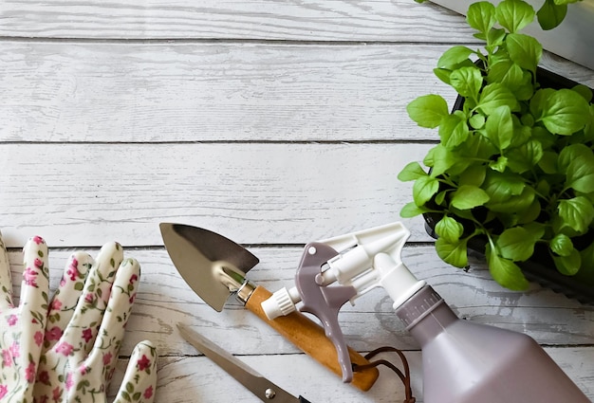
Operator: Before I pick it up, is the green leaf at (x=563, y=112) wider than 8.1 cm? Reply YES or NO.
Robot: NO
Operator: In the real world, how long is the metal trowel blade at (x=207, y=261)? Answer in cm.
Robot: 8.0
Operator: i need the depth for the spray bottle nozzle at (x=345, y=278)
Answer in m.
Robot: 0.765
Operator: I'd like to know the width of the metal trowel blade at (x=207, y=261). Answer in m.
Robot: 0.049
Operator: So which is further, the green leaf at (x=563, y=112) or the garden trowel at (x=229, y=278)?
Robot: garden trowel
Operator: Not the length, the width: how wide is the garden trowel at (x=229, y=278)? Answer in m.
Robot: 0.052
